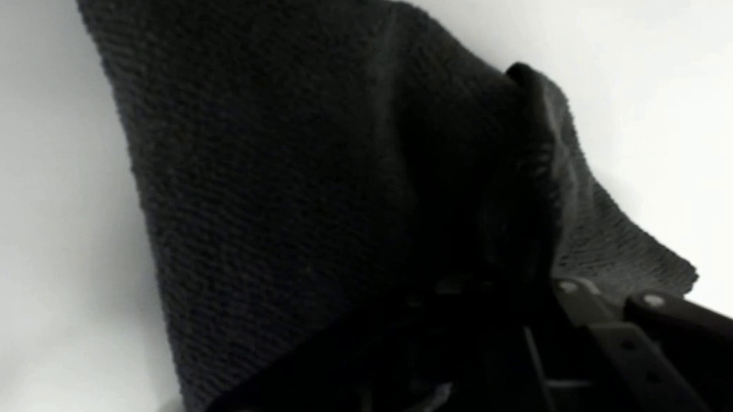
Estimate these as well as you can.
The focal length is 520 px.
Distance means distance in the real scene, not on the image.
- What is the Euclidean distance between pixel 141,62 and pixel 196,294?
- Around 5.6 centimetres
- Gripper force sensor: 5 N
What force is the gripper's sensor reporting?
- The gripper's force sensor reports 5 N.
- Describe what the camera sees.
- A dark, ribbed cloth lies on a plain white surface, with a fold running through its right side. Black gripper parts with small metal fasteners reach in from the bottom of the view. The picture is somewhat blurry and the dark areas show little detail.
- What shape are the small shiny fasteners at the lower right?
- Round.
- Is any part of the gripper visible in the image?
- Yes, along the bottom edge.
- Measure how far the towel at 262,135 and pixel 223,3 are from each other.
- Around 3.3 centimetres
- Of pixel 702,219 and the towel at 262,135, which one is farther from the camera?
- Pixel 702,219
